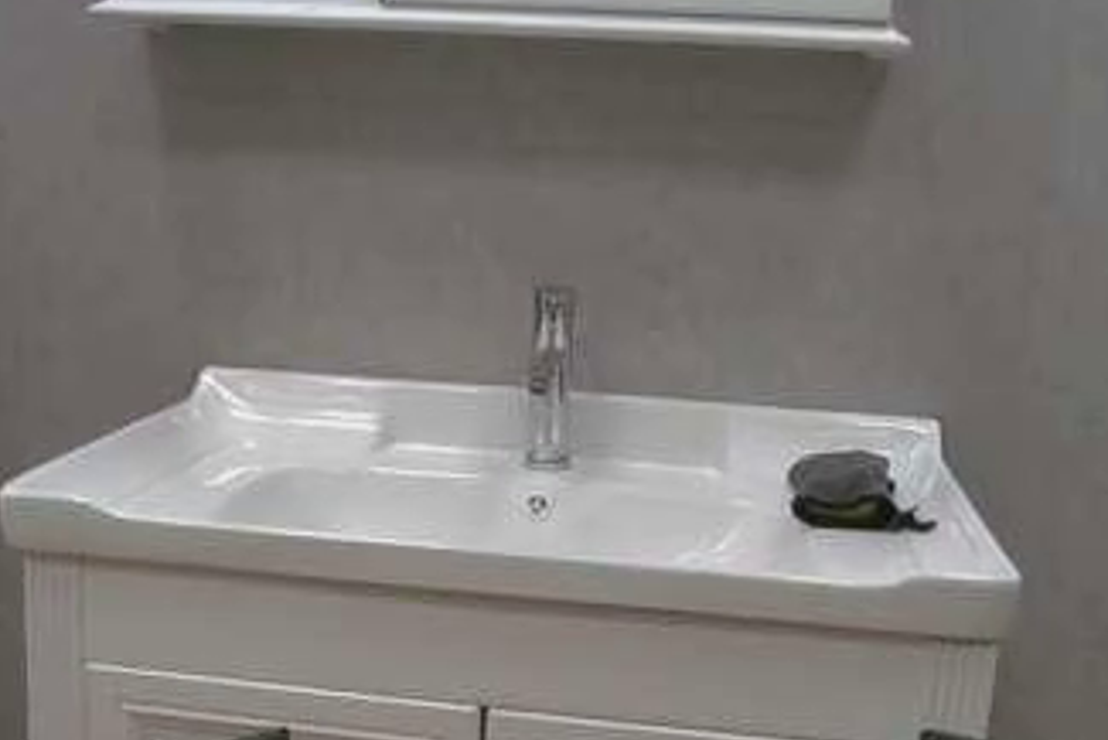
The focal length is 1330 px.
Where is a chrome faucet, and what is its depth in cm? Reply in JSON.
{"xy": [554, 301], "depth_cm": 127.7}
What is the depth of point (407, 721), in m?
1.009
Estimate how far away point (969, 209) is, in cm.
128.6
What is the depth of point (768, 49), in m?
1.278
